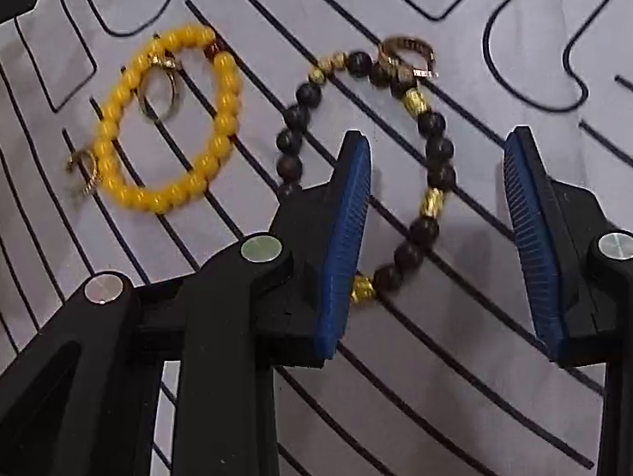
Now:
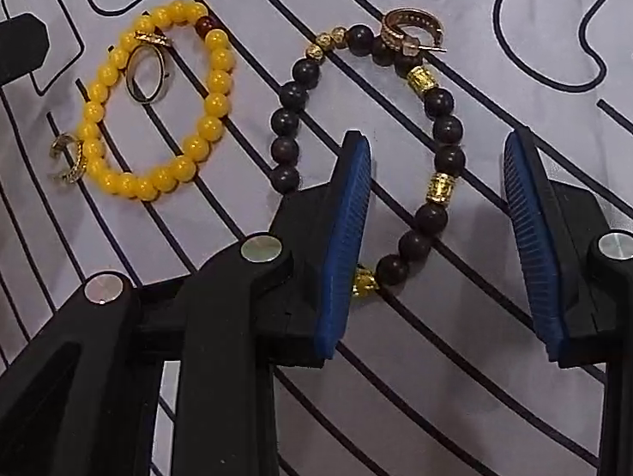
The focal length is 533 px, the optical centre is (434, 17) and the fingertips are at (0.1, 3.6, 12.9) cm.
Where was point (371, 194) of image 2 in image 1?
[370, 202]
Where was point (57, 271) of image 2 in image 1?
[73, 278]
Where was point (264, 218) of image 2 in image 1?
[265, 220]
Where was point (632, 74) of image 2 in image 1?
[613, 96]
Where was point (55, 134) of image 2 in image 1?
[70, 149]
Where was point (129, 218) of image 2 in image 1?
[143, 230]
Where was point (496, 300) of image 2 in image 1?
[485, 307]
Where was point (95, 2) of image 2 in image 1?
[107, 23]
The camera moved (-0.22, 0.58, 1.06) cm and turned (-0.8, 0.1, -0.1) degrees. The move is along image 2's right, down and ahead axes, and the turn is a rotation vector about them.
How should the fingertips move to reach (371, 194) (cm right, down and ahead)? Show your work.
In image 1: (370, 202)
Lens distortion: small
Without the rotation = (370, 202) rotated by (0.8, -0.1, 0.1) degrees = (369, 194)
Disparity in x = 369 - 371 = -2 px, too small to triangulate
Depth by eye: about 13.4 cm
Right of the camera: about -1.7 cm
Down from the camera: about 4.6 cm
From the fingertips = (right, down, depth) - fingertips = (-1.7, 4.6, 13.4) - (0.1, 3.6, 12.9) = (-1.8, 1.0, 0.5) cm
Between the fingers? maybe
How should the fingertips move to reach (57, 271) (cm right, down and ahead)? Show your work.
In image 1: (73, 278)
Lens distortion: too large to triangulate
Depth by eye: about 12.6 cm
Right of the camera: about -12.3 cm
Down from the camera: about 8.3 cm
From the fingertips = (right, down, depth) - fingertips = (-12.3, 8.3, 12.6) - (0.1, 3.6, 12.9) = (-12.4, 4.7, -0.3) cm
Between the fingers? no
